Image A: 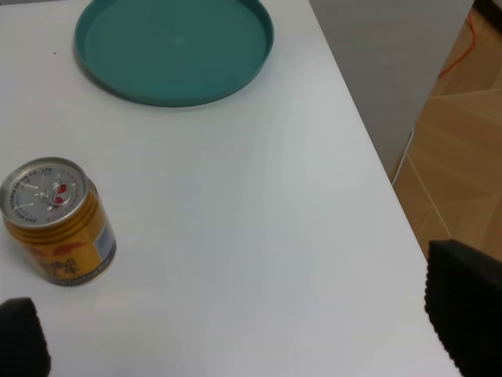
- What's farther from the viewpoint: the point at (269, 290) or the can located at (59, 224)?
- the point at (269, 290)
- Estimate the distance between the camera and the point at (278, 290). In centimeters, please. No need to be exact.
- About 37 centimetres.
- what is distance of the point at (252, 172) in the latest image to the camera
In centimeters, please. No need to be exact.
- About 45 centimetres from the camera.
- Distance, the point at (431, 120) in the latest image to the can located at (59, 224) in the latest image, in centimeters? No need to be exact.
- Just about 147 centimetres.
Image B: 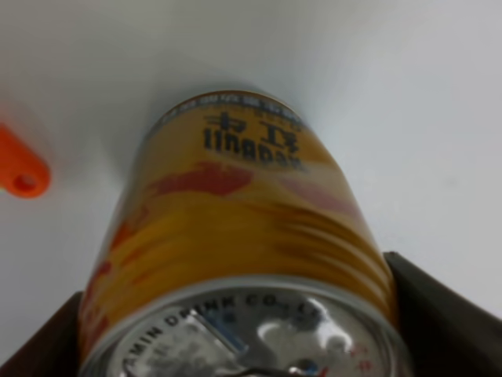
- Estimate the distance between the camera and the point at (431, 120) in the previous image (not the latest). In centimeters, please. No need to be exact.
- It's 157 centimetres away.
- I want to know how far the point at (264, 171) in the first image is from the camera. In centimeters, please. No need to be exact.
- Roughly 45 centimetres.
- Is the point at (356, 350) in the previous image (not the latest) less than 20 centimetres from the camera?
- No
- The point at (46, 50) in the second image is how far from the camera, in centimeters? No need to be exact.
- 13 centimetres.
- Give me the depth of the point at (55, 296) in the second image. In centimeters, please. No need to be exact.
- Roughly 16 centimetres.
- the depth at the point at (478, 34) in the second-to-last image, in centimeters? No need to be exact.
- Looks like 189 centimetres.
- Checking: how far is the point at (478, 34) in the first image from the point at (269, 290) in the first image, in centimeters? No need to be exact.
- Roughly 188 centimetres in a straight line.
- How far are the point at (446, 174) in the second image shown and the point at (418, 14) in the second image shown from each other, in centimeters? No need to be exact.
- Estimated: 5 centimetres.
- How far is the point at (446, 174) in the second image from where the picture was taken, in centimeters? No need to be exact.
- It's 15 centimetres away.
